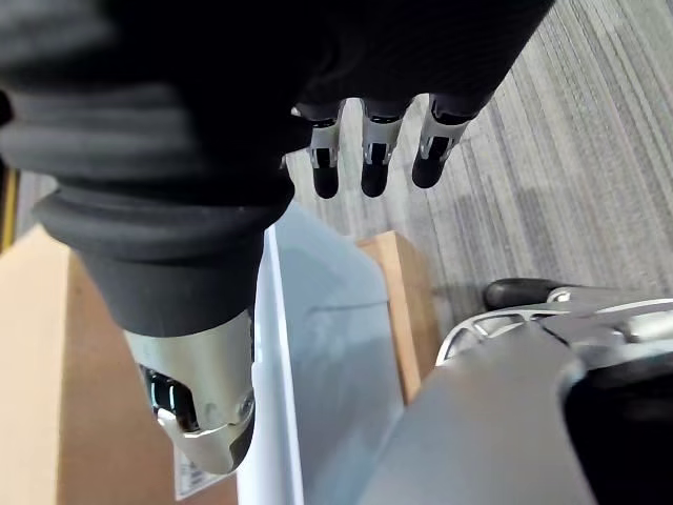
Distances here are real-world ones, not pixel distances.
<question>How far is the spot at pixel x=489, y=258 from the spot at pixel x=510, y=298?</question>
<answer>2.9 inches</answer>
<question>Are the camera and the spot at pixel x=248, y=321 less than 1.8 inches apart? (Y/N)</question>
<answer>N</answer>
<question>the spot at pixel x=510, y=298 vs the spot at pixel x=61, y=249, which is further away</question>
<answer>the spot at pixel x=510, y=298</answer>
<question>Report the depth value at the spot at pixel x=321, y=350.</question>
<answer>8.9 inches</answer>
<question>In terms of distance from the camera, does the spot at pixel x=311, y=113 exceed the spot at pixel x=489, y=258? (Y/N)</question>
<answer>N</answer>
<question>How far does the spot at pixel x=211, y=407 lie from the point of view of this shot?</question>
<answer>2.6 inches</answer>
